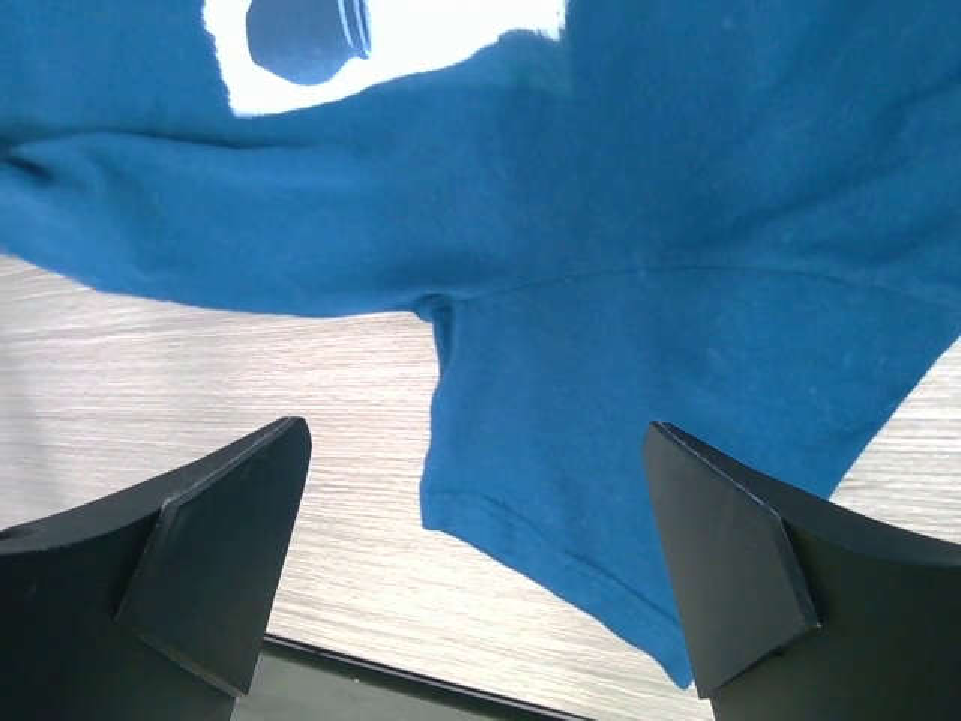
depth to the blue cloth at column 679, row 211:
8.9 inches
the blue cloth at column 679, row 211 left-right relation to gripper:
Right
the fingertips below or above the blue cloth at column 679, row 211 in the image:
Below
